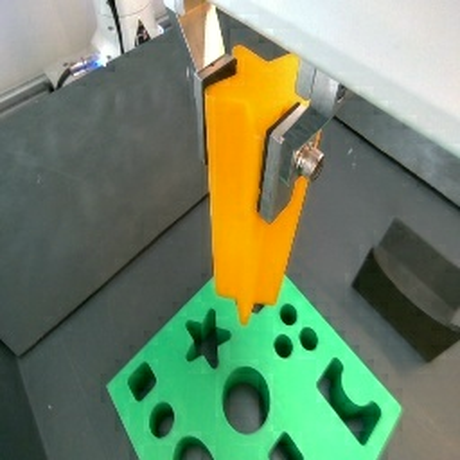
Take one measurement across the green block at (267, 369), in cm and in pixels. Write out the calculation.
Real size ≈ 28.2 cm
Edge pixels: (123, 369), (367, 369)
Size in pixels = 367 − 123 = 244 px
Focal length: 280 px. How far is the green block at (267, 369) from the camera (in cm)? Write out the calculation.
Depth = focal length × real size / size in pixels = 280 × 28.2 / 244 = 32.4 cm
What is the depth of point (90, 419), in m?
0.346
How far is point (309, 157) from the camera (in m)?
0.113
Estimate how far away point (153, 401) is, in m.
0.308
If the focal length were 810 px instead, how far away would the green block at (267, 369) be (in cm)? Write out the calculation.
Depth = focal length × real size / size in pixels = 810 × 28.2 / 244 = 93.6 cm
